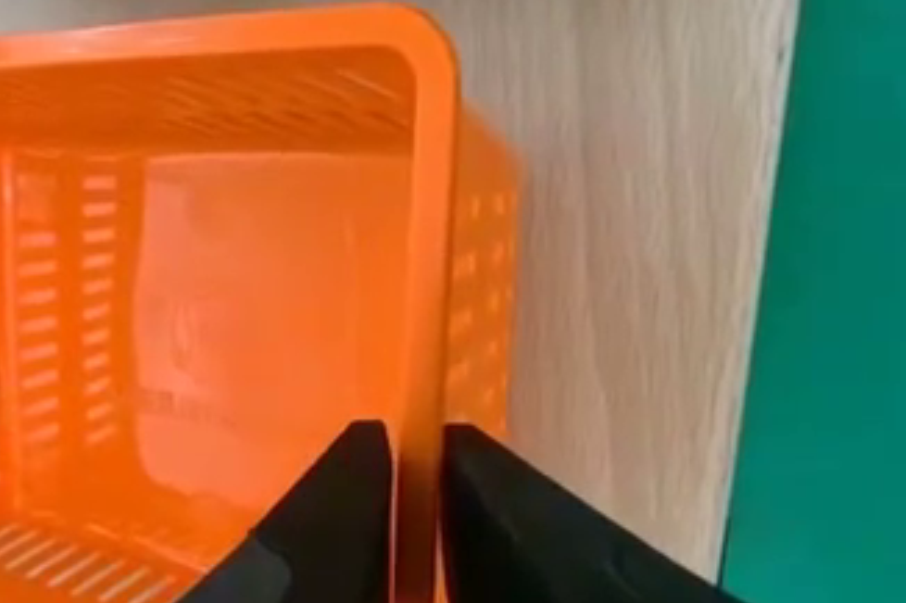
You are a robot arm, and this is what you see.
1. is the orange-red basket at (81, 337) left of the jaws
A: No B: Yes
B: Yes
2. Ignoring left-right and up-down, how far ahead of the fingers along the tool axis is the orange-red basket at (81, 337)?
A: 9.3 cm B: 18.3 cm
A: 9.3 cm
